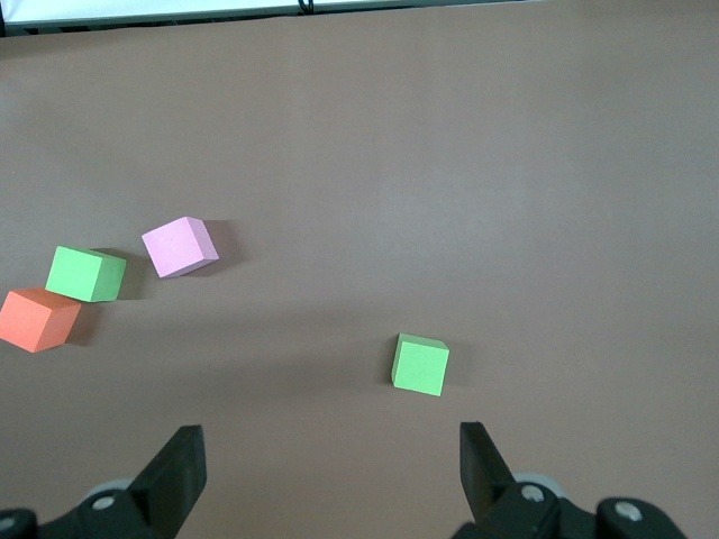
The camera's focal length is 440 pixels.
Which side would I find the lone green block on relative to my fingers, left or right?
right
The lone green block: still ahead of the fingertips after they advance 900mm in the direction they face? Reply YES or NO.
NO
